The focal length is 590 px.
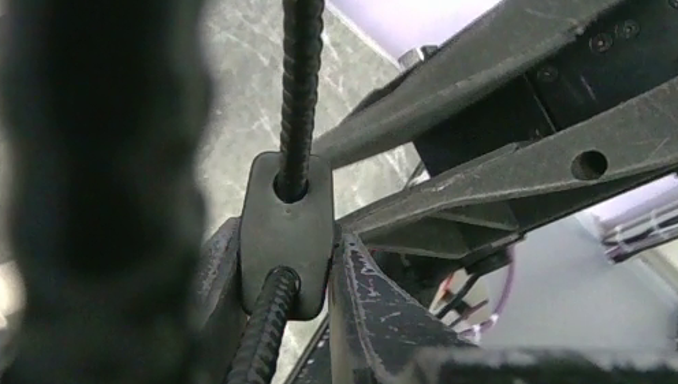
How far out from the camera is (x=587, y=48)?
17.6cm

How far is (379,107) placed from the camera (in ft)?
0.530

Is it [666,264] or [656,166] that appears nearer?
[656,166]

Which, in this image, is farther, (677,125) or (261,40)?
(261,40)

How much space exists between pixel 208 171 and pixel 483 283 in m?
0.339

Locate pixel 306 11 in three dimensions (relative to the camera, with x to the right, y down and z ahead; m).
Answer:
(-0.004, -0.025, 0.080)

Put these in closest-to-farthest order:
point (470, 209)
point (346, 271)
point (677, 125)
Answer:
point (346, 271), point (677, 125), point (470, 209)

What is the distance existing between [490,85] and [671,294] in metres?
0.857

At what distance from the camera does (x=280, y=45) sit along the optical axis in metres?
0.698

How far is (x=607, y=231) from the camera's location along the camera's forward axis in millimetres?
851

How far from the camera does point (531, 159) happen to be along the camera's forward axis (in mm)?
160

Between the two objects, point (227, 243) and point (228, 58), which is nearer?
point (227, 243)

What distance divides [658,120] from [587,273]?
0.703 meters

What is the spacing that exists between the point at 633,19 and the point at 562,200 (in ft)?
0.185

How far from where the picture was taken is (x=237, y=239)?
0.125 metres

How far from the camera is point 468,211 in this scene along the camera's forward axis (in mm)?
173

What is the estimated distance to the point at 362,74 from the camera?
75.5 cm

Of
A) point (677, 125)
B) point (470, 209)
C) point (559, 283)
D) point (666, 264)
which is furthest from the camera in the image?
point (666, 264)

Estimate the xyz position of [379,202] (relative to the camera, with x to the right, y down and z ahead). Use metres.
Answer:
(0.011, 0.003, 0.163)

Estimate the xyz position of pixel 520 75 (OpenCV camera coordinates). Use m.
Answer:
(0.057, -0.037, 0.187)

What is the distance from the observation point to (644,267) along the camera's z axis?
0.877 m

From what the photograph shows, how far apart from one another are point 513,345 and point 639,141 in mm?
562

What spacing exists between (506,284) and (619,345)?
0.196 metres
